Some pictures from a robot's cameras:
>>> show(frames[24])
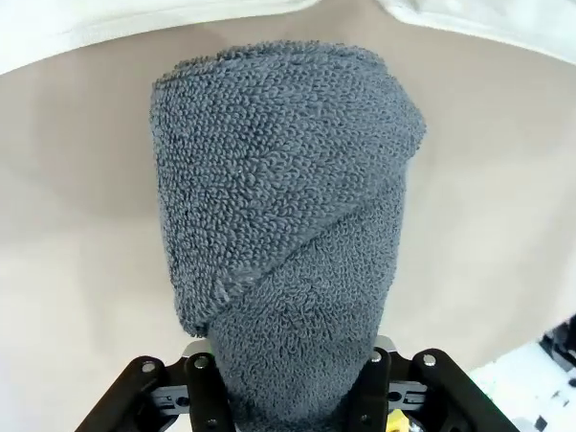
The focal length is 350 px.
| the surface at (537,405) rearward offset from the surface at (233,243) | 33.4 cm |
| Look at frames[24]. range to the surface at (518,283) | 27.6 cm |
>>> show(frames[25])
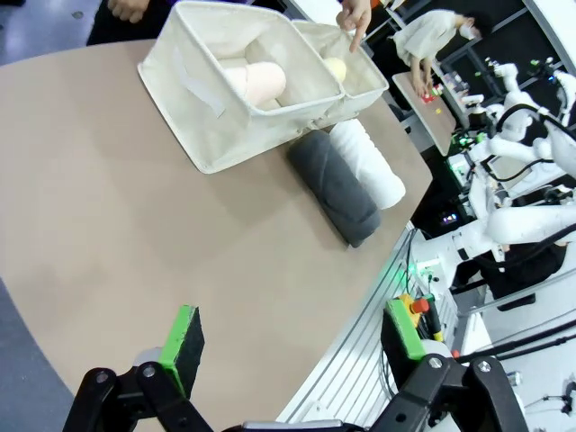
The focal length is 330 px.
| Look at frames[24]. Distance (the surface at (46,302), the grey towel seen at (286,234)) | 17.8 cm |
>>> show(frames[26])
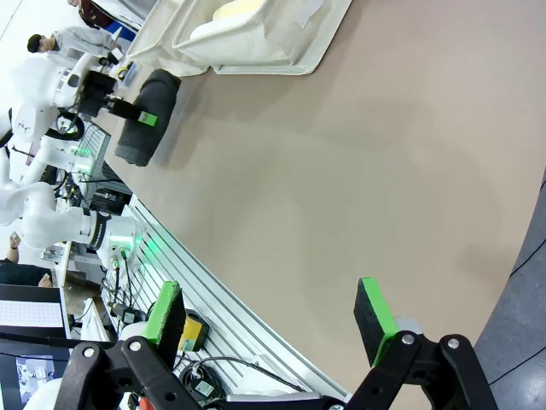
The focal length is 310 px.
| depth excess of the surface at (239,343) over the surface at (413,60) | 27.6 cm |
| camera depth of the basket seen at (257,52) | 38.6 cm |
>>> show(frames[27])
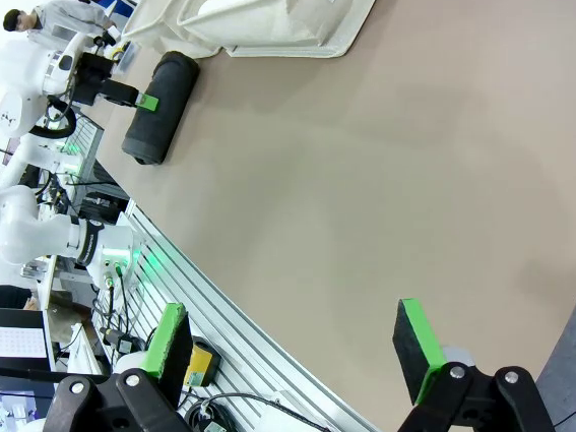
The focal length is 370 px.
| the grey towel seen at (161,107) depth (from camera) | 61.6 cm |
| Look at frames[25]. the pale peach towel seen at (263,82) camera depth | 51.1 cm |
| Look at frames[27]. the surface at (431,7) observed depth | 34.1 cm |
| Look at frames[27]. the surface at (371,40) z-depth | 38.8 cm |
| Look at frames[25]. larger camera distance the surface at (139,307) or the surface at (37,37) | the surface at (37,37) |
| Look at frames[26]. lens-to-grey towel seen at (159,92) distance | 59.4 cm |
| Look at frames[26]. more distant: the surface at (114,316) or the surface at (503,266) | the surface at (114,316) |
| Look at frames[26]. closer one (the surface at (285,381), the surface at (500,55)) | the surface at (500,55) |
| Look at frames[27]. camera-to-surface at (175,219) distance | 58.1 cm |
